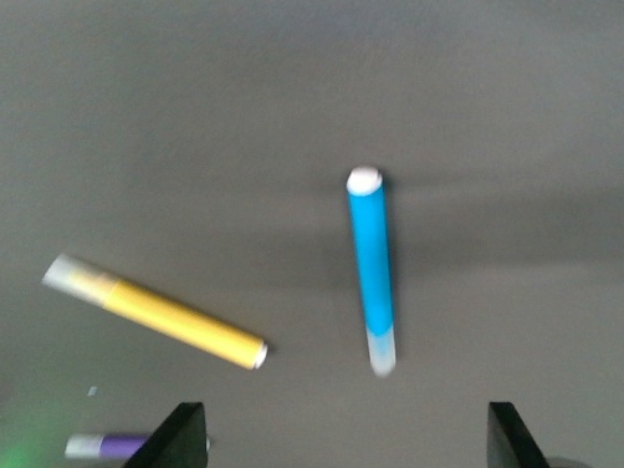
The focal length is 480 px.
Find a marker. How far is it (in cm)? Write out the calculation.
Position in the image: (372, 268)
Endpoints: (359, 274), (391, 269)
Size in pixels = sqrt((391 - 359)**2 + (274 - 269)**2) = 32 px
True size ~ 1.6 cm
Distance = focal length * true size / size in pixels = 480 * 1.6 / 32 = 24.0 cm
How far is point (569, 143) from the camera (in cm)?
20.0
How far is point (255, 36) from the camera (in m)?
0.186
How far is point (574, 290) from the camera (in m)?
0.250
